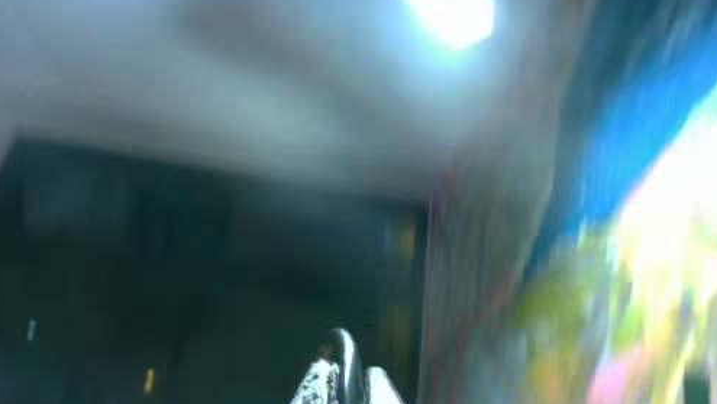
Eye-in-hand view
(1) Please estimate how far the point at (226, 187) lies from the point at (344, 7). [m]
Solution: 1.17
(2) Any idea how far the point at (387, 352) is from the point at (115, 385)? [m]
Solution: 1.22
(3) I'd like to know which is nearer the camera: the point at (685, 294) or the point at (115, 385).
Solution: point at (685, 294)
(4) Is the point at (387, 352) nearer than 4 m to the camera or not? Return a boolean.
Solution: true
